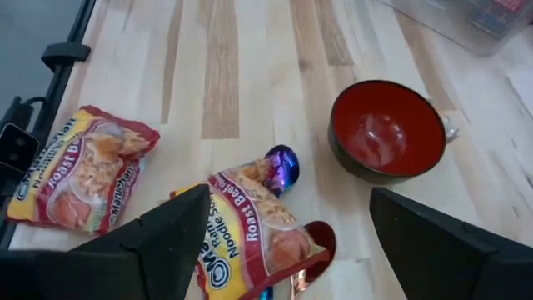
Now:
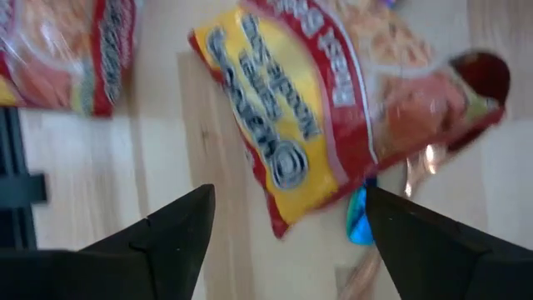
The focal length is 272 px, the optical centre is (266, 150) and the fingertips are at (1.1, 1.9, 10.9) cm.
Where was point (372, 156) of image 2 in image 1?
[266, 271]
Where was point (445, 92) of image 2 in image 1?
[299, 240]
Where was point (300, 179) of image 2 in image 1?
[225, 283]
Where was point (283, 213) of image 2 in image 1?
out of view
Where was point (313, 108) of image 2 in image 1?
[236, 242]
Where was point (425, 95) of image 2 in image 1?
[290, 240]
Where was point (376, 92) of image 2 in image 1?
[267, 236]
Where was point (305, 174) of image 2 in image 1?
[228, 280]
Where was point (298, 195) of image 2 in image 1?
[223, 294]
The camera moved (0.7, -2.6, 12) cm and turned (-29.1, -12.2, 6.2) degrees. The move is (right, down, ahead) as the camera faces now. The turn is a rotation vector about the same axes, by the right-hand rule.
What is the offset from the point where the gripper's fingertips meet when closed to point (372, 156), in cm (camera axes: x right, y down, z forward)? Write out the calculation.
Match in image 1: (266, 271)
Lens distortion: small
With the camera's turn undone = (266, 271) rotated by (29.1, 12.2, -6.2) degrees = (329, 123)
Parallax in x = 329 - 372 = -43 px
Pixels from centre = 329 - 266 = 63 px
Depth = (focal length * move right - pixels from centre * move ahead) / parallax = (272 * 0.7 - 63 * 12) / (-43) = (190.4 - 756) / (-43) = -565.6 / (-43) = 13.2 cm
Right of the camera = (x - centre x) * depth / focal length = (372 - 266) * 13.2 / 272 = 5.1 cm
Down from the camera = (y - centre y) * depth / focal length = (156 - 150) * 13.2 / 272 = 0.3 cm
From the fingertips = (right, down, depth) - fingertips = (5.1, 0.3, 13.2) - (1.1, 1.9, 10.9) = (4.0, -1.6, 2.3) cm
Between the fingers? no
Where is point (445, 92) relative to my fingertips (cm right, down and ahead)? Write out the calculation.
Match in image 1: (299, 240)
Lens distortion: small
With the camera's turn undone = (299, 240) rotated by (29.1, 12.2, -6.2) degrees = (362, 91)
Parallax in x = 362 - 445 = -83 px
Pixels from centre = 362 - 266 = 96 px
Depth = (focal length * move right - pixels from centre * move ahead) / parallax = (272 * 0.7 - 96 * 12) / (-83) = (190.4 - 1152) / (-83) = -961.6 / (-83) = 11.6 cm
Right of the camera = (x - centre x) * depth / focal length = (445 - 266) * 11.6 / 272 = 7.6 cm
Down from the camera = (y - centre y) * depth / focal length = (92 - 150) * 11.6 / 272 = -2.5 cm
From the fingertips = (right, down, depth) - fingertips = (7.6, -2.5, 11.6) - (1.1, 1.9, 10.9) = (6.5, -4.4, 0.7) cm
Between the fingers? no
